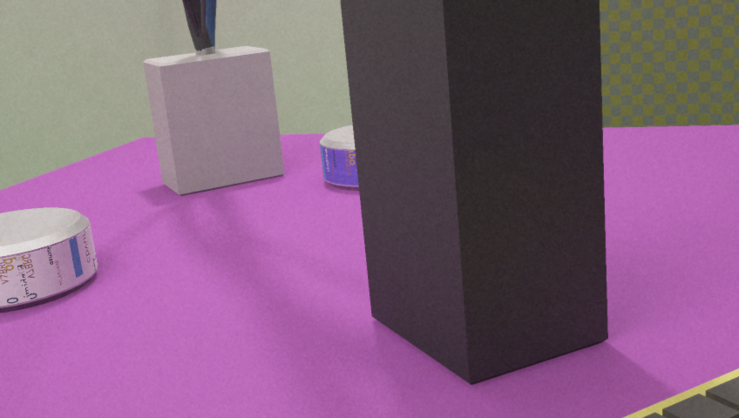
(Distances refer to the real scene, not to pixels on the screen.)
1. I want to know how far point (x=730, y=369) is from point (x=391, y=173).
Somewhere around 14.7 cm.
2. If you measured straight from point (x=186, y=144) to point (x=545, y=245) with a ruler, what would you get?
About 38.9 cm, straight-line.
3. Give me the depth of point (x=730, y=369).
That's 33.9 cm.
4. How far into the scene is point (x=545, y=245), counting from the camera?
Somewhere near 34.6 cm.
5. Which has the larger distance to the camera, point (x=186, y=144) or point (x=391, y=173)?
Point (x=186, y=144) is more distant.
6. Point (x=243, y=171) and point (x=527, y=362): which of them is farther from the lens?
Point (x=243, y=171) lies farther out.
7. Please determine how far apart point (x=519, y=198) and point (x=527, y=362) are.
Somewhere around 6.6 cm.
8. Work out how far point (x=519, y=198) is from the camera's viewpoint.
The depth is 33.6 cm.
